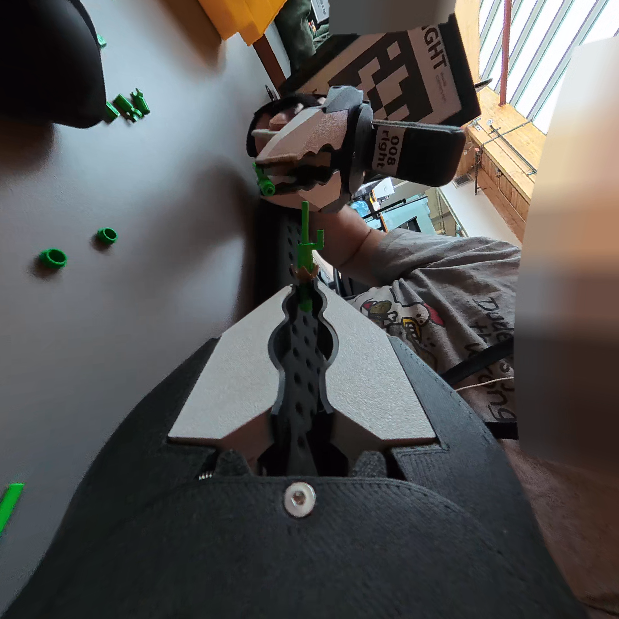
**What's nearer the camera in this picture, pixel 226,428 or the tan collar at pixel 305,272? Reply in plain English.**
I'd say pixel 226,428.

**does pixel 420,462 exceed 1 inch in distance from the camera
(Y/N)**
Y

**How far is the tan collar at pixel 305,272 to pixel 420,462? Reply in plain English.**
It's about 3.7 inches.

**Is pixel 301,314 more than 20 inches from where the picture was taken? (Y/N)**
N

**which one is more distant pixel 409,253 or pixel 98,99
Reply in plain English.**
That's pixel 409,253.

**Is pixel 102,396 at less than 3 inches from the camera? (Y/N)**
N

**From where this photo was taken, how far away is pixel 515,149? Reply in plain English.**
Approximately 198.3 inches.

